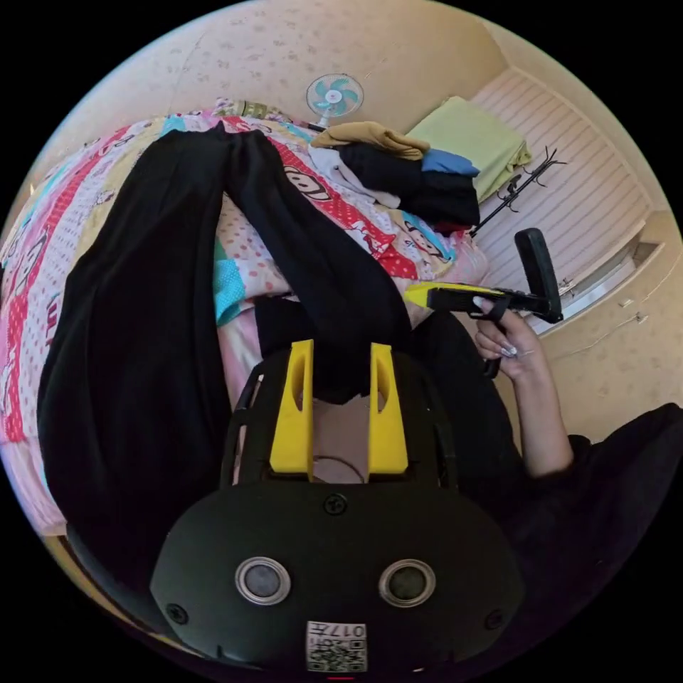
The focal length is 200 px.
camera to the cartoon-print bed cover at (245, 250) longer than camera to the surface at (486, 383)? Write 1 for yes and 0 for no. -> 0
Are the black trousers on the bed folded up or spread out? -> Spread out
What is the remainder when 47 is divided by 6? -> 5
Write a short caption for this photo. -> Sorting clothes on a bed with hand-held grippers
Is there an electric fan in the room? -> Yes, there is a fan with blue blades near the back wall.
